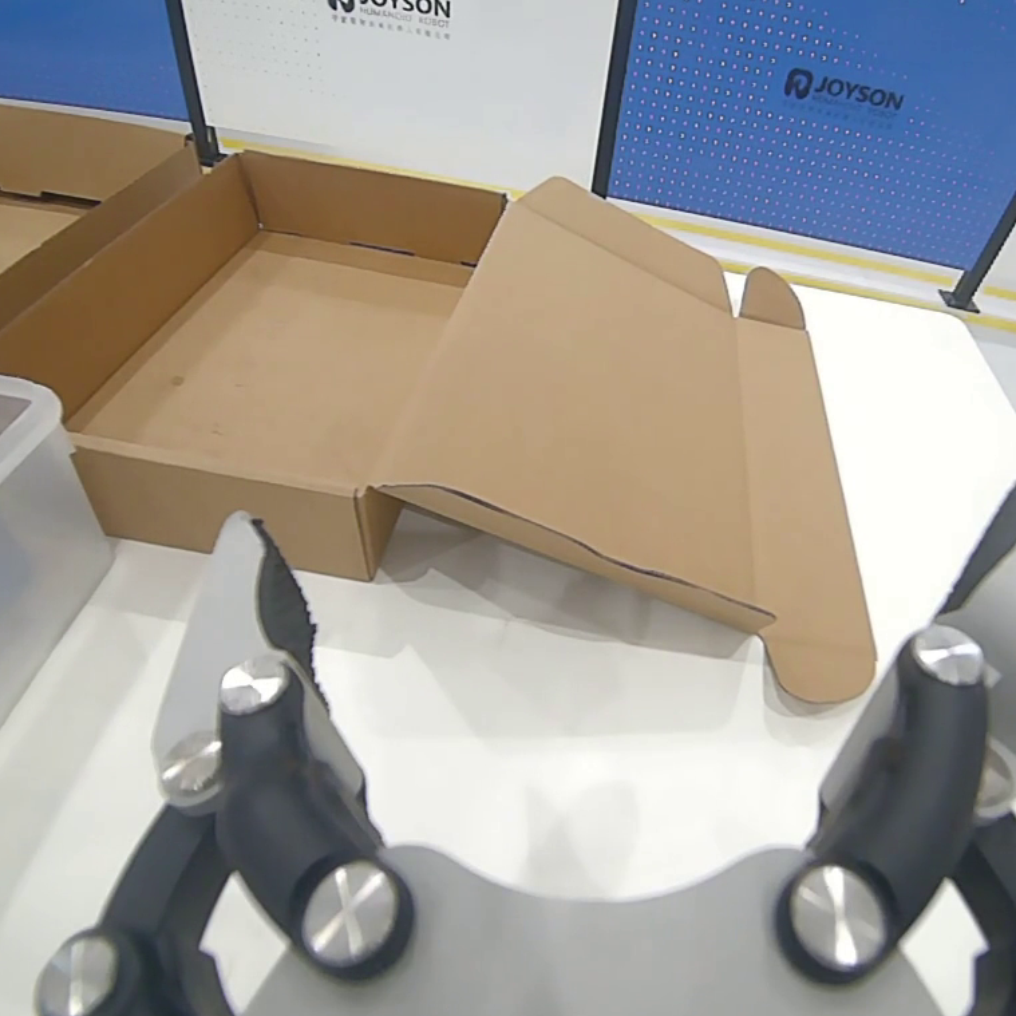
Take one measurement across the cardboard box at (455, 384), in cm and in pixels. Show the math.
Physical size ≈ 48.0 cm
Edges: (56, 289), (837, 476)
Size in the image = √((837 - 56)² + (476 - 289)²) = 803 px
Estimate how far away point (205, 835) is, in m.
0.078
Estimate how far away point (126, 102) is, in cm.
227.9
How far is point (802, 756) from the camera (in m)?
0.293
